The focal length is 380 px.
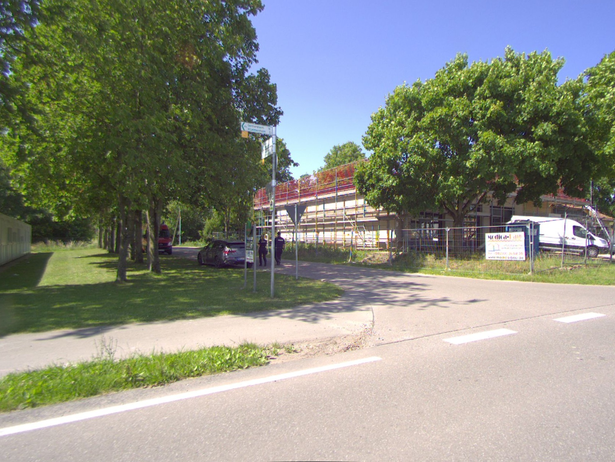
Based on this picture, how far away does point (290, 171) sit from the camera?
61.0 m

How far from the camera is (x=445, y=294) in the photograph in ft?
30.7

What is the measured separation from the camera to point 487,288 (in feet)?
34.6

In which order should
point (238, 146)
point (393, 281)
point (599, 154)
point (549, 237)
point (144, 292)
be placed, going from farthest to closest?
point (549, 237), point (599, 154), point (238, 146), point (393, 281), point (144, 292)

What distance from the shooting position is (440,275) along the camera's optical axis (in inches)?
569

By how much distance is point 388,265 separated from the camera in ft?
61.4

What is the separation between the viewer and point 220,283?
12009mm

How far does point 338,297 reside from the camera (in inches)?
370

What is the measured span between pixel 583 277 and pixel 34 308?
1578 centimetres

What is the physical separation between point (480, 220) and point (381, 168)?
46.8 ft

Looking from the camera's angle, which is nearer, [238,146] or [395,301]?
[395,301]

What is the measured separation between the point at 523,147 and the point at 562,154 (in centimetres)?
483

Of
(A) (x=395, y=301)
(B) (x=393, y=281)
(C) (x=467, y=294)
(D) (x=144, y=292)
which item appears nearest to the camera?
(A) (x=395, y=301)

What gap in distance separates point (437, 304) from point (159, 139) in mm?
10186

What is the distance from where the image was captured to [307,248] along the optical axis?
29.0 m

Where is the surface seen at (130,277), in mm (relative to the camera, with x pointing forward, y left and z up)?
(13757, 6376, -1623)

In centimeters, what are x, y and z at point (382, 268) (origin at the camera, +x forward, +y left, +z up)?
(1739, -348, -167)

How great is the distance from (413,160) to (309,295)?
33.2ft

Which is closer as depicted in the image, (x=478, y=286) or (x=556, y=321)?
(x=556, y=321)

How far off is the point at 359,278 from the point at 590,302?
675 cm

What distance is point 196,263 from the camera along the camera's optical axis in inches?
793

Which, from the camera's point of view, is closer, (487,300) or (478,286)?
(487,300)

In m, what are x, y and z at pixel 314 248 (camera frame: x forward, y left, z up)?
(25.31, -0.49, -1.16)
